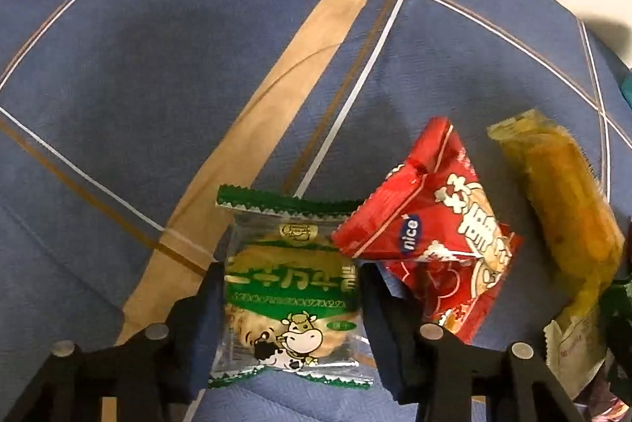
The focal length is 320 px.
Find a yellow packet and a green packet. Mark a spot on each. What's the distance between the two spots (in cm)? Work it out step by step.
Yellow packet: at (552, 182), depth ~ 11.7 cm
Green packet: at (290, 286), depth ~ 10.6 cm
Offset across the image ~ 13.1 cm
Depth offset = 11.7 - 10.6 = 1.1 cm
Distance = sqrt(offset across the image**2 + depth offset**2) = sqrt(13.1**2 + 1.1**2) = 13.1 cm
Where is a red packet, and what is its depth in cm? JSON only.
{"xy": [429, 220], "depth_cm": 9.4}
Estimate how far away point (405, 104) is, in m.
0.158
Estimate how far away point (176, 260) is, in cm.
12.9
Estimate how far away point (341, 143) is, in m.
0.149
